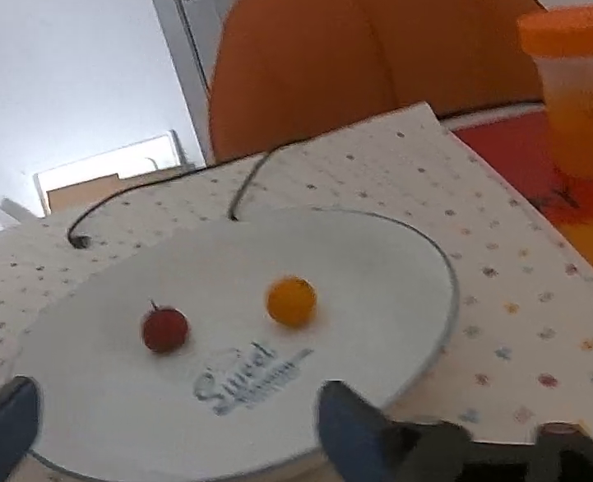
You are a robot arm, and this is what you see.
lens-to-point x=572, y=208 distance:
0.371 m.
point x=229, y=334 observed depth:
0.319 m.
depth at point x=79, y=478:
0.189 m.
